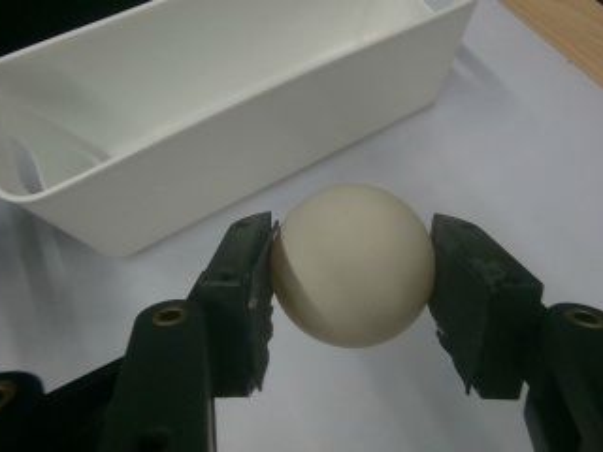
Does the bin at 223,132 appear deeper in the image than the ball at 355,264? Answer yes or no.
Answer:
yes
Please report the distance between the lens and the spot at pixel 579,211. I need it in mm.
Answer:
265mm
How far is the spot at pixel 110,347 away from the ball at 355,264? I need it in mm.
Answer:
212mm
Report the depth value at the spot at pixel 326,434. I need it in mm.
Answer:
219mm
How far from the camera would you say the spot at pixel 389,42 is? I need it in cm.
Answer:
21.6cm
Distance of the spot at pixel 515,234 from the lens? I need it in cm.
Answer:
26.1cm
